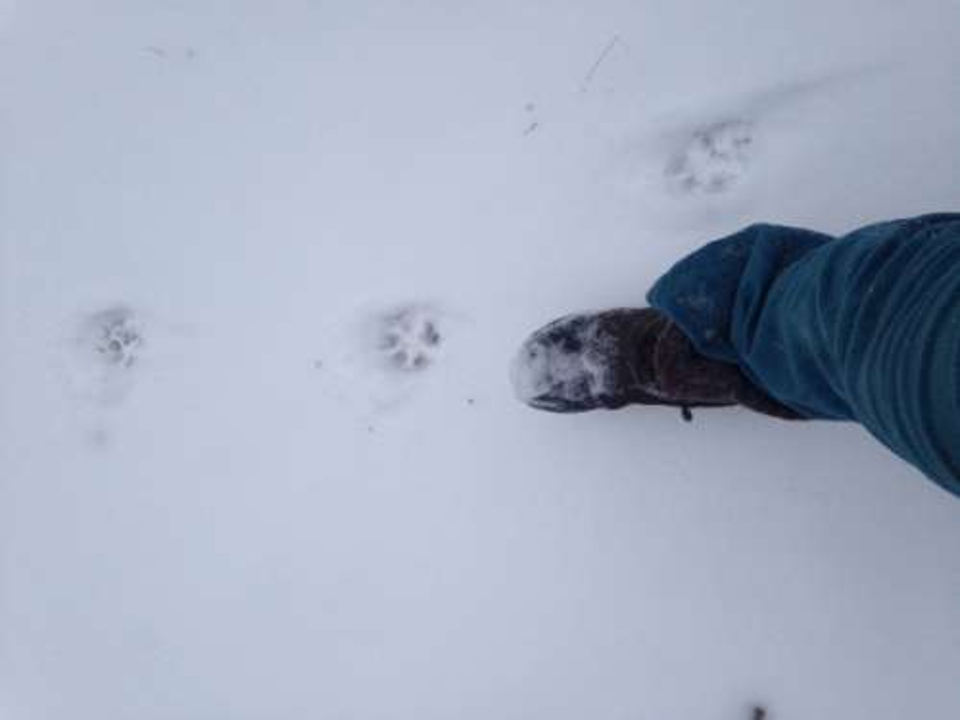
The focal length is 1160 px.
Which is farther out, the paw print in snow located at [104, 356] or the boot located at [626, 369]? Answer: The paw print in snow
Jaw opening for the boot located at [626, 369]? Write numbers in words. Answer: Ninety-six millimetres
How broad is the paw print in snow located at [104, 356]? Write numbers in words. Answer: Eighty-one millimetres
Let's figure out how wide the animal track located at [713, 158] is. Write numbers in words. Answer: Sixty-six millimetres
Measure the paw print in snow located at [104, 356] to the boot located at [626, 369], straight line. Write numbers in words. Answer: Six hundred five millimetres
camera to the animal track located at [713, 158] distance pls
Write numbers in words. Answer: One thousand one hundred eighty-one millimetres
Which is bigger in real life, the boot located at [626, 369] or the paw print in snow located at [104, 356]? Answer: The boot
